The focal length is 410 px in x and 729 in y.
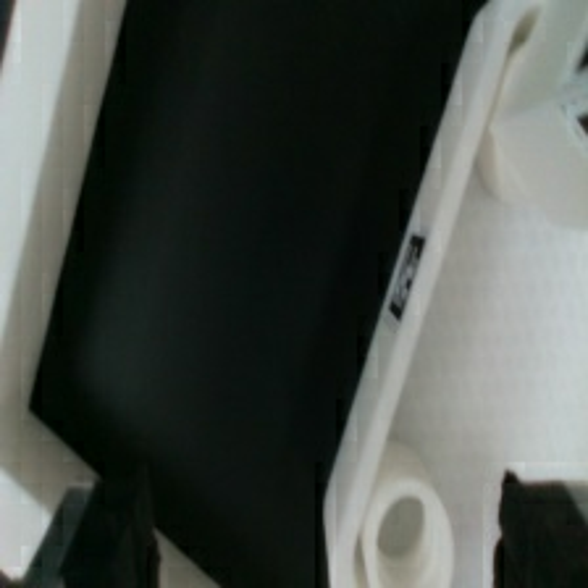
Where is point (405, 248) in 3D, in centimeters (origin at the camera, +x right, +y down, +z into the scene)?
(4.4, -1.0, 17.1)

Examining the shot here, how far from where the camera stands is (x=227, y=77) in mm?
175

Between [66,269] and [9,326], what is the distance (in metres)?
0.03

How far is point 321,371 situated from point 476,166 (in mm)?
82

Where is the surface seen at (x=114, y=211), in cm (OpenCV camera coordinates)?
(-7.9, -1.9, 17.8)

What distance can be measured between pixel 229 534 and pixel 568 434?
5.92 inches

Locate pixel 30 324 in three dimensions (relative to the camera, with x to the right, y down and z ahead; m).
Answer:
(-0.109, 0.008, 0.169)

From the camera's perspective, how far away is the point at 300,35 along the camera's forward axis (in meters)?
0.17

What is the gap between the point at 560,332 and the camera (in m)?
0.18

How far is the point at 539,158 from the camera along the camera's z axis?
0.443ft

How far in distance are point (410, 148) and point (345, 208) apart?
0.03 m

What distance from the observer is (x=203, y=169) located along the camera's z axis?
0.581 ft

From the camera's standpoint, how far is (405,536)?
7.24 inches

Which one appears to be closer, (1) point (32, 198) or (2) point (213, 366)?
(1) point (32, 198)

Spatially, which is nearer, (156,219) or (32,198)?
(32,198)

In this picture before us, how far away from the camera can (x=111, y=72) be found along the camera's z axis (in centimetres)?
17.5

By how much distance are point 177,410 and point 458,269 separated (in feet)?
0.42

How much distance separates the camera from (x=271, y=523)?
0.18m

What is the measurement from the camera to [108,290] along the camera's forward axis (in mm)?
180

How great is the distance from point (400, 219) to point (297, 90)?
2.09 inches

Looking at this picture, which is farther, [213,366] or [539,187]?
[213,366]
